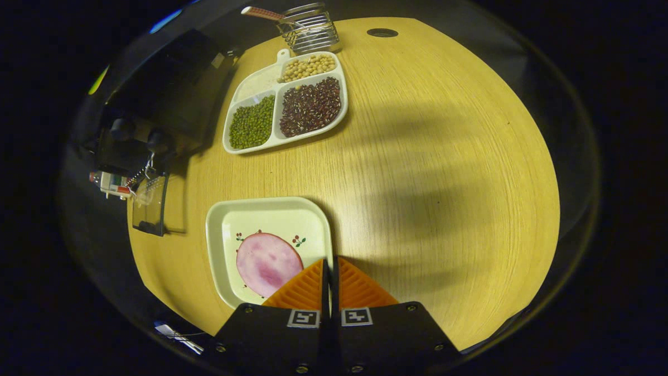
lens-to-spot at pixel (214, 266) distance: 15.3cm
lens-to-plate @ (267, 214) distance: 16.2cm
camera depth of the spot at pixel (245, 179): 18.1cm
